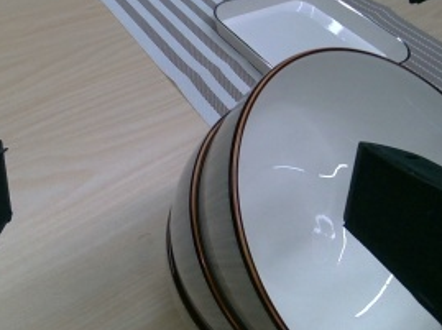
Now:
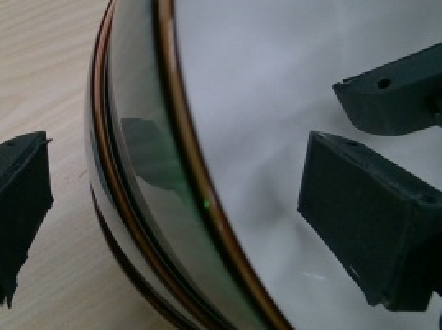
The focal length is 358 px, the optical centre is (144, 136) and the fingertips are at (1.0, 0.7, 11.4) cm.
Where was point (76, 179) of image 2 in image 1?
[135, 241]
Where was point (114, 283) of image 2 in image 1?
[166, 327]
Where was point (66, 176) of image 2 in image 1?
[127, 239]
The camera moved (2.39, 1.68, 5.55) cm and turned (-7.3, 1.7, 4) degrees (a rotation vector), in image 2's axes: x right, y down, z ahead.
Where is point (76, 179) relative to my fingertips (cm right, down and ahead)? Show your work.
In image 1: (135, 241)
Lens distortion: small
With the camera's turn undone = (135, 241) rotated by (7.3, -1.7, -4) degrees = (130, 194)
Disparity in x = 130 − 76 = 54 px
Pixels from centre = 130 − 144 = -14 px
Depth = (focal length × move right − pixels from centre × move ahead) ÷ disparity = (358 × 2.39 − (-14) × 5.55) ÷ 54 = (855.62 − (-77.7)) ÷ 54 = 933.32 ÷ 54 = 17.3 cm
Right of the camera = (x − centre x) × depth ÷ focal length = (76 − 144) × 17.3 ÷ 358 = -3.3 cm
Down from the camera = (y − centre y) × depth ÷ focal length = (179 − 136) × 17.3 ÷ 358 = 2.1 cm
From the fingertips = (right, down, depth) − fingertips = (-3.3, 2.1, 17.3) − (1.0, 0.7, 11.4) = (-4.3, 1.4, 5.9) cm
Would closing now pinch that exact spot? no
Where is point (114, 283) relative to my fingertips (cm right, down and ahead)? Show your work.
In image 1: (166, 327)
Lens distortion: small
With the camera's turn undone = (166, 327) rotated by (7.3, -1.7, -4) degrees = (165, 270)
Disparity in x = 165 − 114 = 51 px
Pixels from centre = 165 − 144 = 21 px
Depth = (focal length × move right − pixels from centre × move ahead) ÷ disparity = (358 × 2.39 − 21 × 5.55) ÷ 51 = (855.62 − 116.55) ÷ 51 = 739.07 ÷ 51 = 14.5 cm
Right of the camera = (x − centre x) × depth ÷ focal length = (114 − 144) × 14.5 ÷ 358 = -1.2 cm
Down from the camera = (y − centre y) × depth ÷ focal length = (283 − 136) × 14.5 ÷ 358 = 6.0 cm
From the fingertips = (right, down, depth) − fingertips = (-1.2, 6.0, 14.5) − (1.0, 0.7, 11.4) = (-2.2, 5.3, 3.1) cm
Would closing now pinch that exact spot? no
